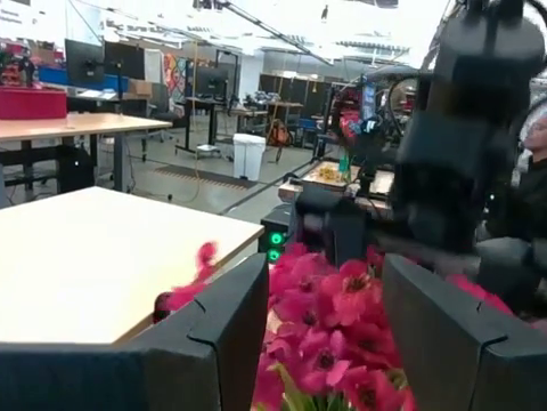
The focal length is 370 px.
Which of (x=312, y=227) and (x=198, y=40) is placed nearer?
(x=312, y=227)

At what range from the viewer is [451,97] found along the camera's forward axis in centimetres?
22.5

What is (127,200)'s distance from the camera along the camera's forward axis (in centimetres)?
139.7

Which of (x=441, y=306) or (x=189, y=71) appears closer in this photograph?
(x=441, y=306)

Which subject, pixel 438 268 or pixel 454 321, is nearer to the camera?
pixel 454 321

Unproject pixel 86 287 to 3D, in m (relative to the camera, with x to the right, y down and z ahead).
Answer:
(-0.402, 0.176, 0.815)

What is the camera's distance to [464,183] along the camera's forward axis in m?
0.205

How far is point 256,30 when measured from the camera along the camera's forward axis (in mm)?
5459

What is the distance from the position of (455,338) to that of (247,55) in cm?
599.9

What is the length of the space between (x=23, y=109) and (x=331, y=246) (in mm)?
3304

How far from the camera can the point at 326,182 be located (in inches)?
78.59

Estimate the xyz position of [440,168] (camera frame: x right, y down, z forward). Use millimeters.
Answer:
(98, -22, 210)

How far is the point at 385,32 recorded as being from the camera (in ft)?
16.460

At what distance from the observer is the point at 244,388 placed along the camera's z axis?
3.09 inches

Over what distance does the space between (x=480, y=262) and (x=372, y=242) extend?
0.066 metres

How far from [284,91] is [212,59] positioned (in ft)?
3.874

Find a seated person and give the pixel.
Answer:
(546, 171)

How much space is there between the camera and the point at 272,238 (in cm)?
234.5
